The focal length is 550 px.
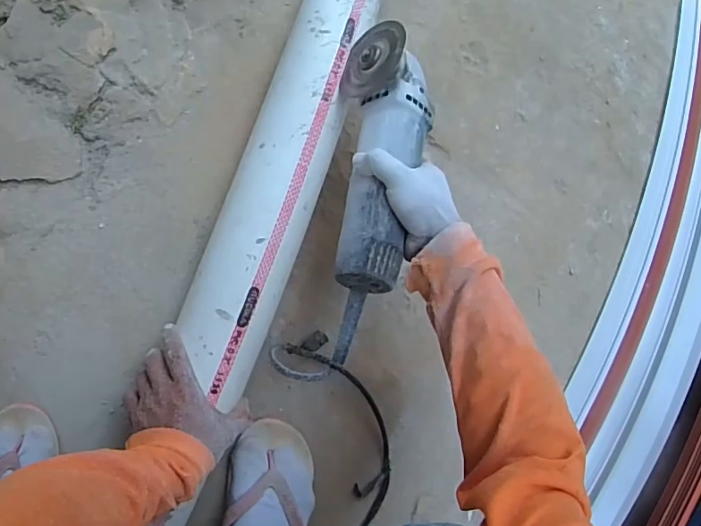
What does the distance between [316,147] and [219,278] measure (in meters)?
0.159

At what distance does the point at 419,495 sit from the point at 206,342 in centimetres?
33.6

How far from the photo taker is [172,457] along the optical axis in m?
0.416

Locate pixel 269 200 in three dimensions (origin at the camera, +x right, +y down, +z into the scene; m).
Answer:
(-0.077, -0.060, 0.520)

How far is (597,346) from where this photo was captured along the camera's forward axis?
71.7 cm

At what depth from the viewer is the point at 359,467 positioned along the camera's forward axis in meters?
0.613

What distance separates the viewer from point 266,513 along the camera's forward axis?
0.535 meters

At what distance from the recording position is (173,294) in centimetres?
57.4

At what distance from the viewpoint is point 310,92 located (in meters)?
0.538

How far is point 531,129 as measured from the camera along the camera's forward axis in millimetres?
717

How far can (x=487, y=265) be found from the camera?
16.95 inches

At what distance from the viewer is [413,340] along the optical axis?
0.650 metres

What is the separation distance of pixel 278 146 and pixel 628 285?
0.547m

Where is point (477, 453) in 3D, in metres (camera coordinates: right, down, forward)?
(0.105, 0.144, 0.403)

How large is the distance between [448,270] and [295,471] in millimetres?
291

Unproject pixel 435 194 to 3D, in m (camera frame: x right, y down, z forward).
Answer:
(0.073, -0.056, 0.459)
